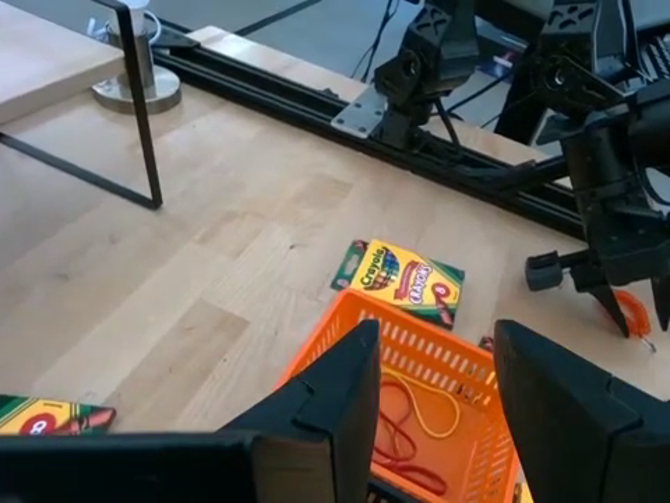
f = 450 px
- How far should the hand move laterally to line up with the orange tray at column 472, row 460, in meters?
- right by 0.044 m
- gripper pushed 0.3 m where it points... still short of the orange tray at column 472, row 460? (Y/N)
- N
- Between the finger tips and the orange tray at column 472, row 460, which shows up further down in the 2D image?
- the orange tray at column 472, row 460
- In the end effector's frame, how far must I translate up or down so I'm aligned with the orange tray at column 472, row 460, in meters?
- down by 0.189 m
